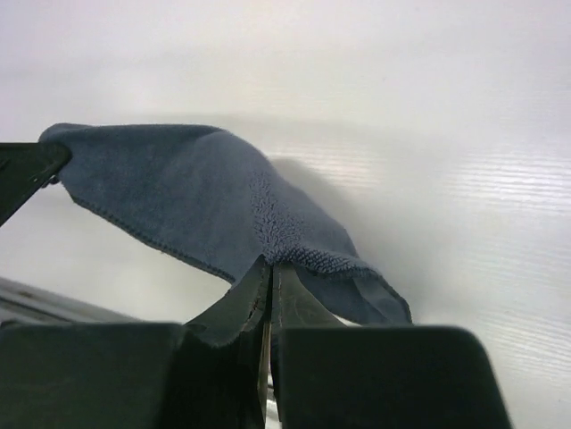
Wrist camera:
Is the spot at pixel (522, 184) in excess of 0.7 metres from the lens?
no

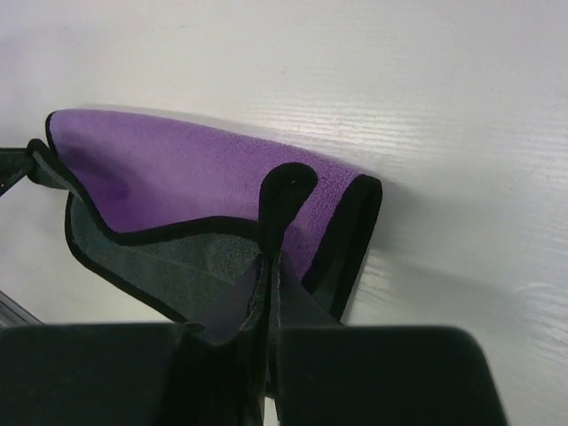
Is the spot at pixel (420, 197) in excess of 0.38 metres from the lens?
no

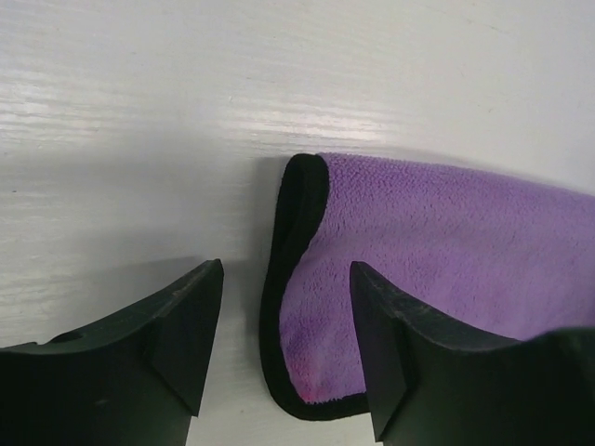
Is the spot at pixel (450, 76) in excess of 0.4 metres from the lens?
no

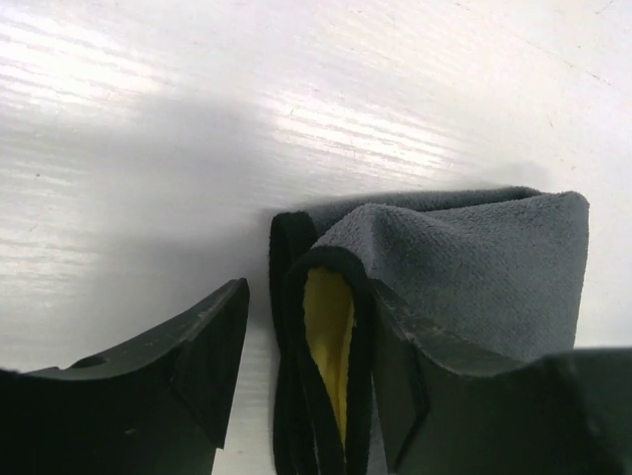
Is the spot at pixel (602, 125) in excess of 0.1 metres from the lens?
yes

